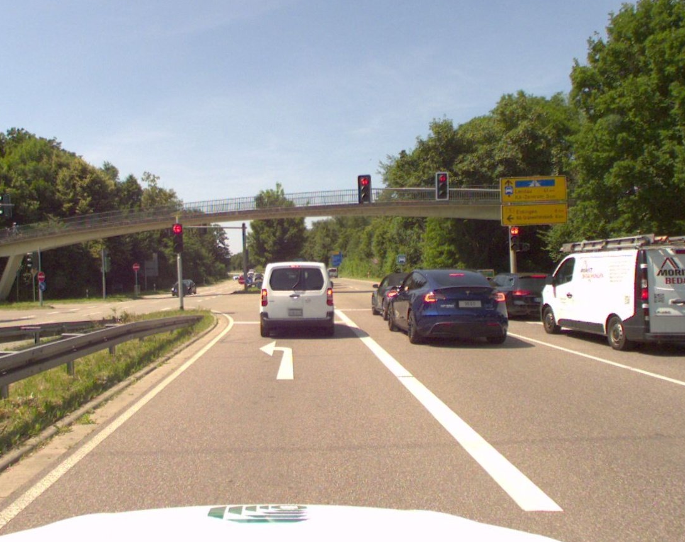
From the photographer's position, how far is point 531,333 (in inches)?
615

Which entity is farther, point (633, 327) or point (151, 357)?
point (633, 327)

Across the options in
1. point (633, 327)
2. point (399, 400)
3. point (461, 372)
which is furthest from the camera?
point (633, 327)

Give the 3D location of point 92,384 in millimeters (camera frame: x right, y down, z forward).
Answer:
(-3356, 1485, 7668)

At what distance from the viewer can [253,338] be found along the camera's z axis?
1428 centimetres

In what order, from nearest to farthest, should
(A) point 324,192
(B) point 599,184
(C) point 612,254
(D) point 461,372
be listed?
1. (D) point 461,372
2. (C) point 612,254
3. (B) point 599,184
4. (A) point 324,192

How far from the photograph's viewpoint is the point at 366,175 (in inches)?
1203

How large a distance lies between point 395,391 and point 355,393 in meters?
0.51

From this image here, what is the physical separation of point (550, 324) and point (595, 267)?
254 cm

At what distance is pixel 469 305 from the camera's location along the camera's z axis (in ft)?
41.0

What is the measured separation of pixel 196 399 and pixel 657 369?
700 cm

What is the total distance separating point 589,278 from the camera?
44.6 feet

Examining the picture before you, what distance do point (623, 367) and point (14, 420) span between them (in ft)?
28.7

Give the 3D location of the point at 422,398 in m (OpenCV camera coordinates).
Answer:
(0.88, 1.52, 7.56)

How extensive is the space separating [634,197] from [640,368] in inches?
1125

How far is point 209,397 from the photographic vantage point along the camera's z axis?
24.2 ft

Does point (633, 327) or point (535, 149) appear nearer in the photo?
point (633, 327)

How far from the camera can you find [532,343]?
1345 cm

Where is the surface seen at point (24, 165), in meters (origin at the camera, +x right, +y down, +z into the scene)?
(-36.57, -11.92, 64.87)

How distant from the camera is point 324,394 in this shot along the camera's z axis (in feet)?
25.3

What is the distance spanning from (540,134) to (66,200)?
47.7 m

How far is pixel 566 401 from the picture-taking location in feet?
24.7

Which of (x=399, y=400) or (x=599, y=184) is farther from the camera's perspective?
(x=599, y=184)
